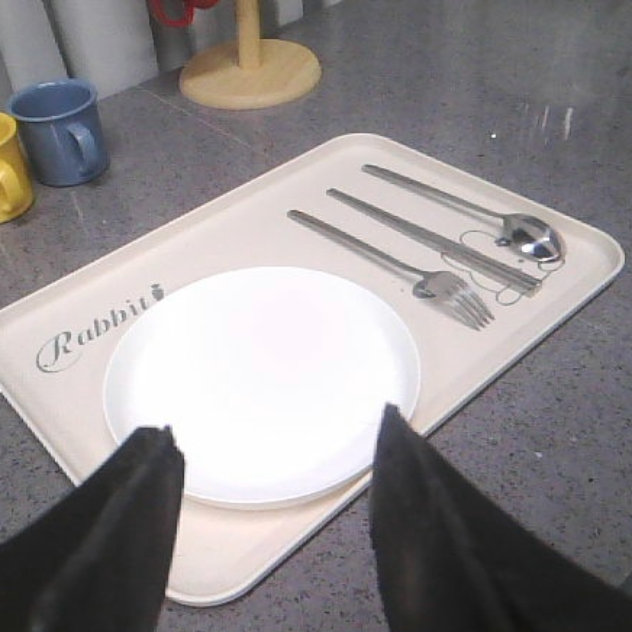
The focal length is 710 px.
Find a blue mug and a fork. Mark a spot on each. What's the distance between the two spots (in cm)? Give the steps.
Blue mug: pixel (60, 131), depth ≈ 57.9 cm
Fork: pixel (441, 284), depth ≈ 48.3 cm
Difference in the image plane ≈ 31.5 cm
Depth difference = 57.9 − 48.3 = 9.6 cm
Straight-line distance = √(difference in the image plane² + depth difference²) = √(31.5² + 9.6²) = 32.9 cm
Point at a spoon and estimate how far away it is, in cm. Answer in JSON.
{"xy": [528, 235], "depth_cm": 50.8}
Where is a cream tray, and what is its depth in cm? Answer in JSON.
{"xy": [231, 239], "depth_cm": 54.1}
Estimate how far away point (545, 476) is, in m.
0.371
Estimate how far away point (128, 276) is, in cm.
51.7
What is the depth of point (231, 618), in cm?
32.7
